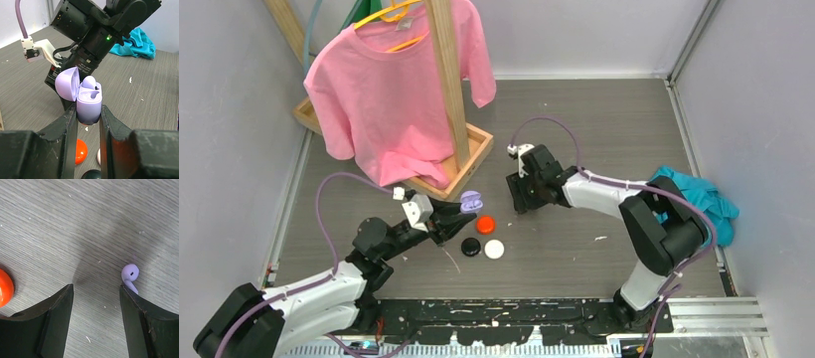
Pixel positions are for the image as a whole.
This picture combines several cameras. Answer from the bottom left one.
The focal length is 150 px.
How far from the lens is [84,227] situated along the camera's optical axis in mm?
138

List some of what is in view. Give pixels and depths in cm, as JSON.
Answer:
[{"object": "table", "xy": [148, 216], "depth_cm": 12.5}, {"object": "loose purple earbud", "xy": [130, 275], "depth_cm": 14.0}]

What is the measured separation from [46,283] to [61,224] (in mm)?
67

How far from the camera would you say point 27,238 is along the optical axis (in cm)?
15.3

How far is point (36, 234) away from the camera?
149mm

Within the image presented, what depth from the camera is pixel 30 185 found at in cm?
13.7

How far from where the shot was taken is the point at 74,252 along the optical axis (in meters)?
0.147

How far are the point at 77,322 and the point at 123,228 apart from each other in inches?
4.59

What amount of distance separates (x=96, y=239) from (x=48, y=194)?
0.060 metres

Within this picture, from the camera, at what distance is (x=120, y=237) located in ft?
0.441

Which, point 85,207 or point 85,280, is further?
point 85,280

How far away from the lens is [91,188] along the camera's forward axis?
12.7cm

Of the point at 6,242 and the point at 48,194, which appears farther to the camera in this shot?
the point at 6,242

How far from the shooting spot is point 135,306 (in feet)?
0.279

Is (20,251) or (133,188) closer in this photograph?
(133,188)

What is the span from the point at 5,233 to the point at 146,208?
5.53 inches

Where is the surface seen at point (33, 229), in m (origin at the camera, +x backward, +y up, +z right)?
(-0.149, 0.038, -0.055)

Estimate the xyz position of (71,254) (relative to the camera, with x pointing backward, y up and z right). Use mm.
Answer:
(-148, 14, -18)
